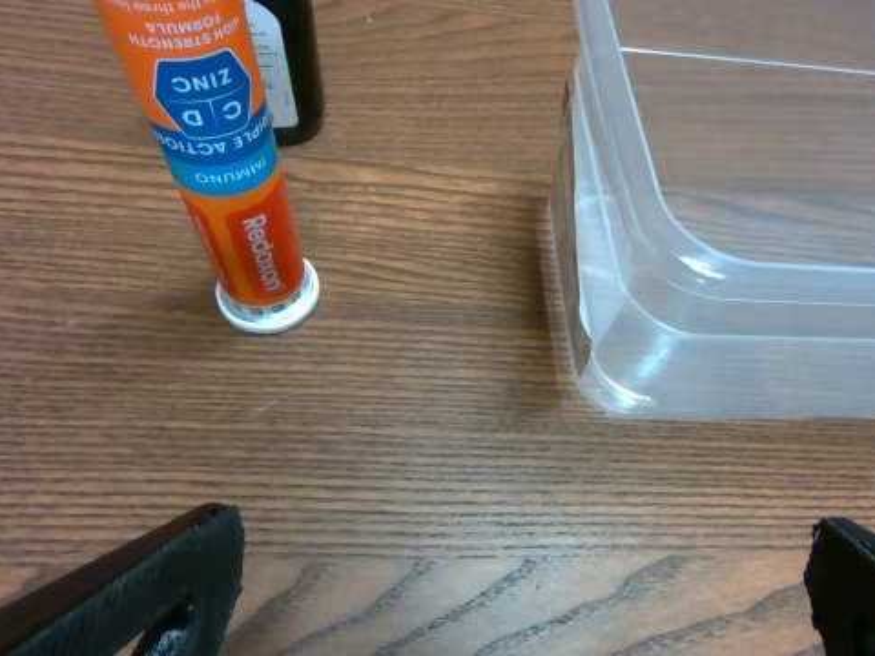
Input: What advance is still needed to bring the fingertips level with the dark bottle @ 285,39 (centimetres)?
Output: 16.3 centimetres
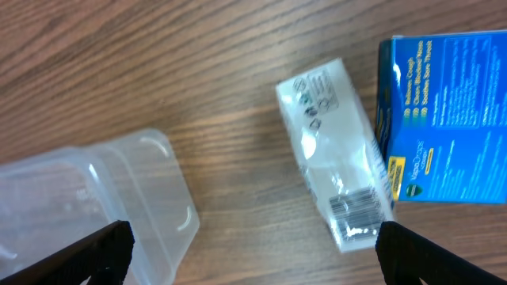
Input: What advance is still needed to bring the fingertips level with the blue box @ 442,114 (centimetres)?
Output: 8.2 centimetres
